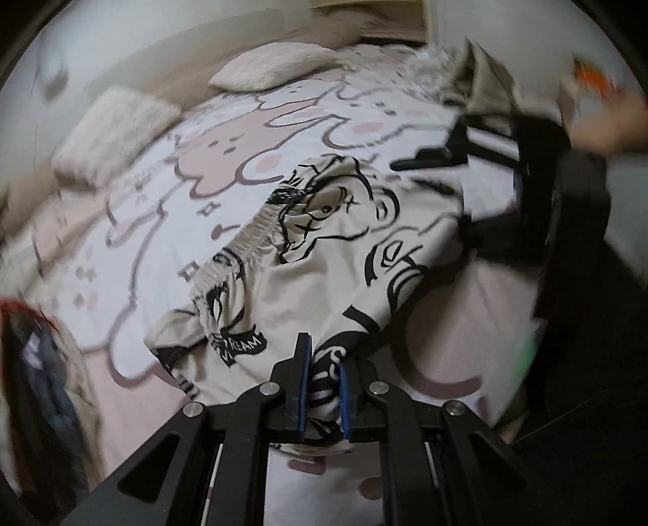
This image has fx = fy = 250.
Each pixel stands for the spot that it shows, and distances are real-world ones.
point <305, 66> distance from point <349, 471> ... 95 centimetres.
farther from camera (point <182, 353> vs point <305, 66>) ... Point <305, 66>.
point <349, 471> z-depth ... 12 centimetres.
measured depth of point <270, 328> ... 16 centimetres.
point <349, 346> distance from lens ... 11 centimetres.
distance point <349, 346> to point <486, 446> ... 7 centimetres.
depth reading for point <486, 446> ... 5 centimetres.
